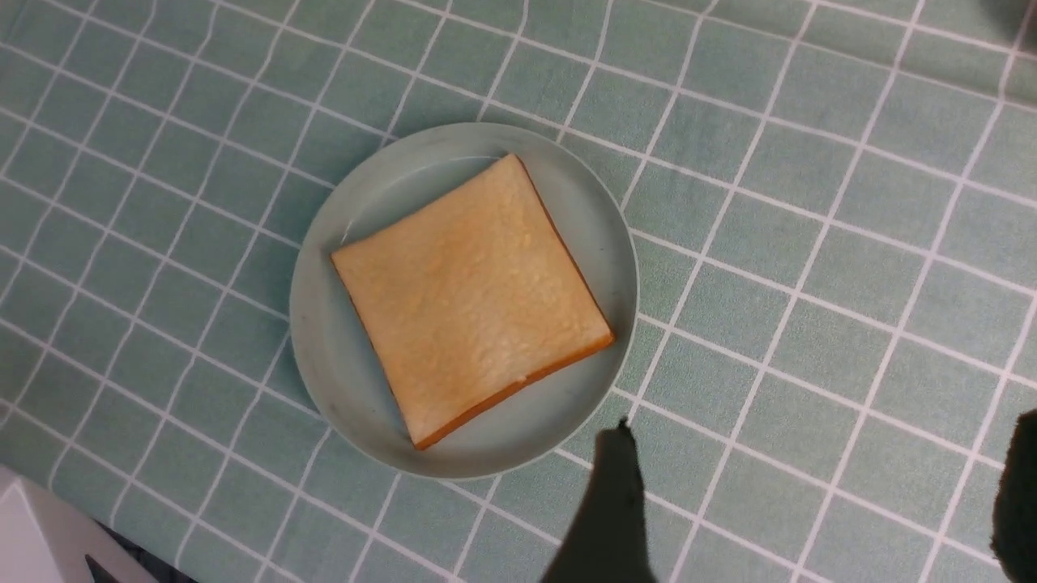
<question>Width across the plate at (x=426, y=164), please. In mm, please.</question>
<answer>194 millimetres</answer>
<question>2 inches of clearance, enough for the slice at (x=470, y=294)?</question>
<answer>No</answer>
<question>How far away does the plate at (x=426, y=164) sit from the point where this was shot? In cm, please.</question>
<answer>42.2 centimetres</answer>
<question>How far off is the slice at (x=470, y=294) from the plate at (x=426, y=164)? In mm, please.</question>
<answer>92 millimetres</answer>
